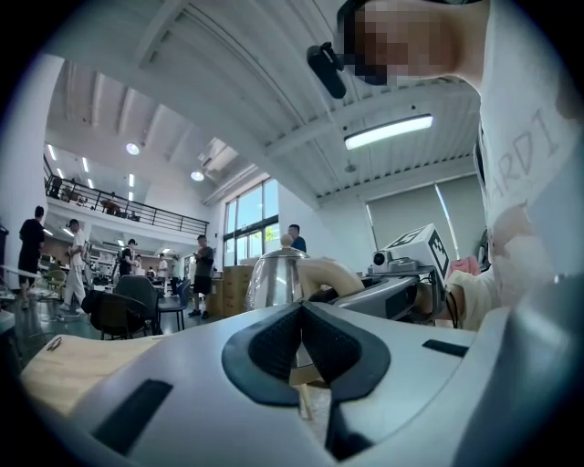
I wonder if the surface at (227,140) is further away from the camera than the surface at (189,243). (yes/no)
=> No
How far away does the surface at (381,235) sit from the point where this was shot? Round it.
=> 2.8 meters
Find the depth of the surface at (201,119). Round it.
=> 1.0 meters
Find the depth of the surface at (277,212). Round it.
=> 4.4 meters
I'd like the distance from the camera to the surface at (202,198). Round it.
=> 5.8 meters
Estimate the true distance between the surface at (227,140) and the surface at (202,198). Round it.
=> 5.8 meters
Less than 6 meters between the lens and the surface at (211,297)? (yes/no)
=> Yes
